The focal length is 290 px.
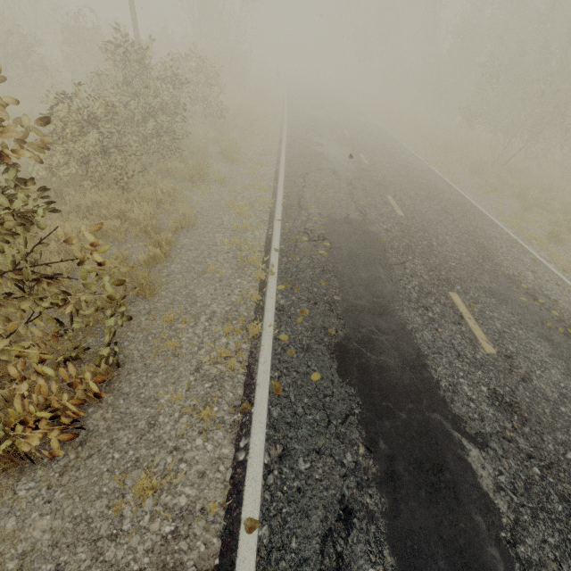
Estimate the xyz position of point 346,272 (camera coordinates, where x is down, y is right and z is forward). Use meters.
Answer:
(-0.27, 1.26, 5.90)

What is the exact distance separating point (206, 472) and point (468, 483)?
284 cm

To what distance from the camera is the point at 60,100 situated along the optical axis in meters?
6.38

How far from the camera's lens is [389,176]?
11367mm

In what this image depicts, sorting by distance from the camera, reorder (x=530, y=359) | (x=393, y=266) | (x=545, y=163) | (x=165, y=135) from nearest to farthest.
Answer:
(x=530, y=359)
(x=393, y=266)
(x=165, y=135)
(x=545, y=163)

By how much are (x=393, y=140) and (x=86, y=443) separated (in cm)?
1999

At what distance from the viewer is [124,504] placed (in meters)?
2.79

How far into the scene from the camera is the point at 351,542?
263cm

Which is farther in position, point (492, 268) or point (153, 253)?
point (492, 268)

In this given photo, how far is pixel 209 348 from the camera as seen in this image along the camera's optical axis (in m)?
4.30

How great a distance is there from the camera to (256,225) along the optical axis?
7.08 m

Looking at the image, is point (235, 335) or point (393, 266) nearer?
point (235, 335)

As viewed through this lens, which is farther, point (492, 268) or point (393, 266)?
point (492, 268)

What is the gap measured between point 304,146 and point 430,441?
13019 mm

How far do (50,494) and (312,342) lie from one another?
336cm

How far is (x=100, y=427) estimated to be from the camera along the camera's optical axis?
3275 millimetres

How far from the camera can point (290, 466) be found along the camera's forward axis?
307 centimetres

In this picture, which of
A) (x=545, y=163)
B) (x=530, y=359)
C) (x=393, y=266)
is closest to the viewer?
(x=530, y=359)

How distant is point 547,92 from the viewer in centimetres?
1317

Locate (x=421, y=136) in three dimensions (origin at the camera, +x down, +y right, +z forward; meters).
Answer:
(-10.47, 9.59, 20.12)

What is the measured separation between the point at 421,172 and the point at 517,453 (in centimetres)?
1194

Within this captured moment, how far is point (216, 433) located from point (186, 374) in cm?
94

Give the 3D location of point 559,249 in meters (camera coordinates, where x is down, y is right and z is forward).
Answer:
(-1.12, 8.52, 8.87)
